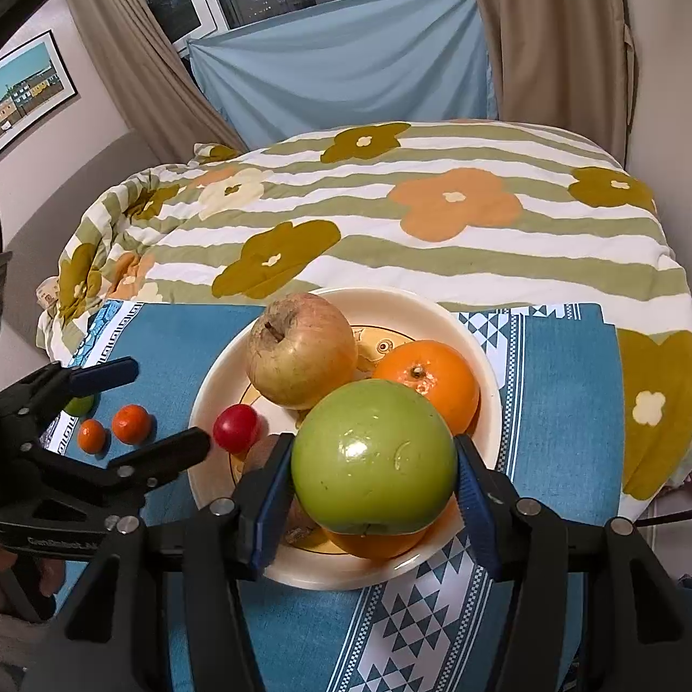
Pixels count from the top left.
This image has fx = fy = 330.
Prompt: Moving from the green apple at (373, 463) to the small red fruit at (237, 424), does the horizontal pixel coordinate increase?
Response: No.

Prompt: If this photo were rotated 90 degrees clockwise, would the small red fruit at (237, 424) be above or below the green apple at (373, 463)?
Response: Above.

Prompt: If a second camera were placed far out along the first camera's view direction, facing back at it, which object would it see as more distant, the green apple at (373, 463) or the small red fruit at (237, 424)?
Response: The green apple.

